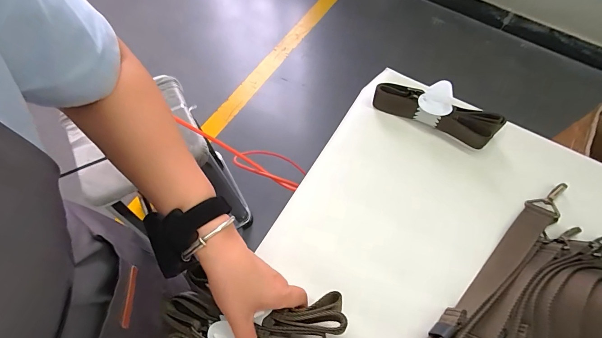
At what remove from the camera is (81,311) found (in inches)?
12.87

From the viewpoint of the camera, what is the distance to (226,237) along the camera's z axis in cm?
31.2

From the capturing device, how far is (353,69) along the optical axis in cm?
166.9

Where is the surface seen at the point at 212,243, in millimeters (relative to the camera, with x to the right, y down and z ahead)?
(-83, 70, 302)

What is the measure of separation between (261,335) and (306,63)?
1546 millimetres

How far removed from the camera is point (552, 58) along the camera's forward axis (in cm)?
160.9

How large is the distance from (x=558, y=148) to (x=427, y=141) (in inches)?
7.90

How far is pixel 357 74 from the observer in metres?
1.673

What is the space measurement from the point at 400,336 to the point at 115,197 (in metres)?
0.675

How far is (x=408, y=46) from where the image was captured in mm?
1767

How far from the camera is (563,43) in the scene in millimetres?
1708

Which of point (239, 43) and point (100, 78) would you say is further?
point (239, 43)

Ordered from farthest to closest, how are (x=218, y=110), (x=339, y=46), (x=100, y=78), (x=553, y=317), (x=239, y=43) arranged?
(x=239, y=43)
(x=339, y=46)
(x=218, y=110)
(x=553, y=317)
(x=100, y=78)

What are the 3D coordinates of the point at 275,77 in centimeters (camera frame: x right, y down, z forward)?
(-13.2, -47.7, 168.1)

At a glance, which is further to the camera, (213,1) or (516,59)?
(213,1)

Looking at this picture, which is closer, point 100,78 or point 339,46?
point 100,78

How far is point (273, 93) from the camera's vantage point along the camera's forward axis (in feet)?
5.562

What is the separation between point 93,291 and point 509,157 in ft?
1.917

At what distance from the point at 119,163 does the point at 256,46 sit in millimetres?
1927

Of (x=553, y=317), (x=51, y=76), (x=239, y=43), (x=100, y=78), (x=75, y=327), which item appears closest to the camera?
(x=51, y=76)

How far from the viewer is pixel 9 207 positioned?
184 millimetres

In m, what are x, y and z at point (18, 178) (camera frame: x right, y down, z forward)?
(-0.167, 0.006, 0.191)

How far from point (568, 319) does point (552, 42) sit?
1935 millimetres
